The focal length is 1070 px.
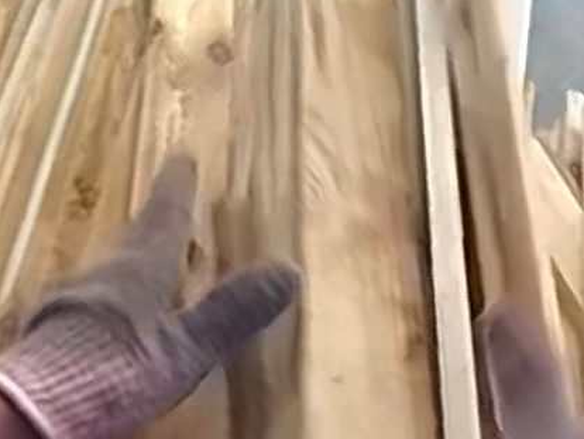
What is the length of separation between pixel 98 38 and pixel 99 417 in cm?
39.2

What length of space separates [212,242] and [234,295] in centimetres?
9.8

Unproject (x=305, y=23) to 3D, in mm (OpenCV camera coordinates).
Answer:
(8, -114, 619)

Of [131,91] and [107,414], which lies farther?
[131,91]

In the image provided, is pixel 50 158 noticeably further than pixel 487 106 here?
Yes

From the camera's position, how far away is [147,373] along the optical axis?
464mm

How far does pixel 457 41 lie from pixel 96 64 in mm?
296

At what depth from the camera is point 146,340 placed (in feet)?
1.53

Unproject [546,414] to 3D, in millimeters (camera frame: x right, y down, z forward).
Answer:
(92, 71, 393)

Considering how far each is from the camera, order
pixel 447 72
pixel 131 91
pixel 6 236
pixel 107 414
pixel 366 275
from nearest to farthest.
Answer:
pixel 107 414 < pixel 366 275 < pixel 447 72 < pixel 6 236 < pixel 131 91

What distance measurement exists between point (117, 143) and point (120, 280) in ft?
0.80

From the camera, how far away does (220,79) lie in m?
0.79

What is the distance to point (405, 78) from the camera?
0.61 meters

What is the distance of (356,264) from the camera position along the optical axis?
52.5 cm

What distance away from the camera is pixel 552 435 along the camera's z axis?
0.39 m

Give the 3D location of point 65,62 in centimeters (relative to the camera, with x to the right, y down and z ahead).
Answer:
(-16.2, -11.2, 75.5)

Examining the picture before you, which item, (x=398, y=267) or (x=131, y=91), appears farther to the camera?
(x=131, y=91)

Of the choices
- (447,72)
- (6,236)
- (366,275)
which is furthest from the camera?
(6,236)

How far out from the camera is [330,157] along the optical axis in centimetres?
56.1

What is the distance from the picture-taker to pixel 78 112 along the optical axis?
0.73 meters

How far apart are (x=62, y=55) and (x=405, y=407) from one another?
40.3 centimetres

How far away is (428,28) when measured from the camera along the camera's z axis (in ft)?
1.97

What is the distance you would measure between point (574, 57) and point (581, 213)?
58.20 inches
